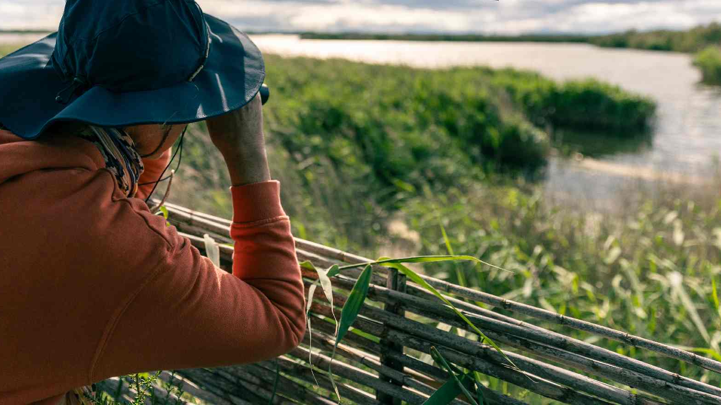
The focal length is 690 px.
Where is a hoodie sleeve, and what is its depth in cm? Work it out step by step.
Location: (215, 297)
Edge pixels: (92, 380), (292, 241)
Size in the image = √((292 − 92)² + (380 − 241)²) = 244 px
True size ≈ 30.1 cm
Distance from the camera = focal length × true size ÷ size in the image = 690 × 30.1 ÷ 244 = 85.1 cm
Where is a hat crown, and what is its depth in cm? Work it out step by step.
Location: (130, 32)
Edge pixels: (58, 30), (206, 33)
Size in the image = √((206 − 58)² + (33 − 30)²) = 148 px
True size ≈ 18.2 cm
Distance from the camera = focal length × true size ÷ size in the image = 690 × 18.2 ÷ 148 = 84.9 cm
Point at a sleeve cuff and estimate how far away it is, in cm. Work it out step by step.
Location: (257, 201)
Edge pixels: (233, 206), (280, 196)
Size in the image = √((280 − 233)² + (206 − 196)²) = 48 px
True size ≈ 6.8 cm
Distance from the camera = focal length × true size ÷ size in the image = 690 × 6.8 ÷ 48 = 97.8 cm
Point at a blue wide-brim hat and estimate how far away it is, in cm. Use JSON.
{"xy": [126, 59], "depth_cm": 82.8}
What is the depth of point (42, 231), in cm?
76.9
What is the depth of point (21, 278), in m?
0.774
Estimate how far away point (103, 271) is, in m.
0.775
